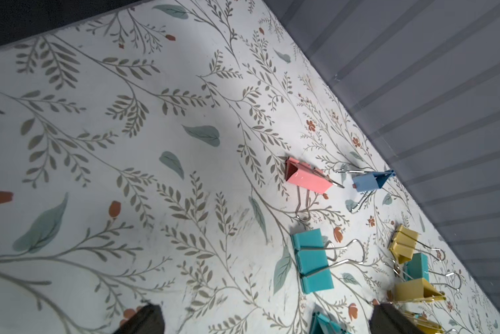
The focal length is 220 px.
Sliding the blue binder clip at (309, 247) over to the pink binder clip at (302, 174) would move it in the image in this vertical direction: up.
The pink binder clip at (302, 174) is out of line with the gripper, and to fix that it must be moved in the image to the left.
Direction to move the gripper sideways, away from the blue binder clip at (309, 247): left.
